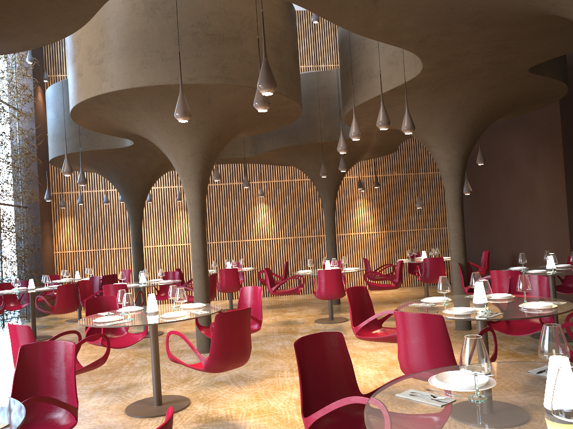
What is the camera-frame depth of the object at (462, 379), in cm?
256.4
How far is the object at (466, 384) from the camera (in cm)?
256.4
